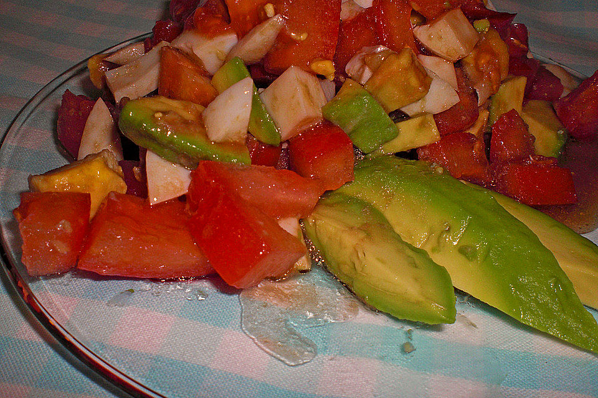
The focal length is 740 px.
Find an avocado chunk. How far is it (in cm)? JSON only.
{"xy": [379, 262], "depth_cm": 19.2}
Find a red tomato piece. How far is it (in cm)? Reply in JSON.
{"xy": [142, 240], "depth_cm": 19.2}
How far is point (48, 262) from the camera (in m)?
0.19
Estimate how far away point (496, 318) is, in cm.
19.9
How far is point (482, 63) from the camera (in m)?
0.24
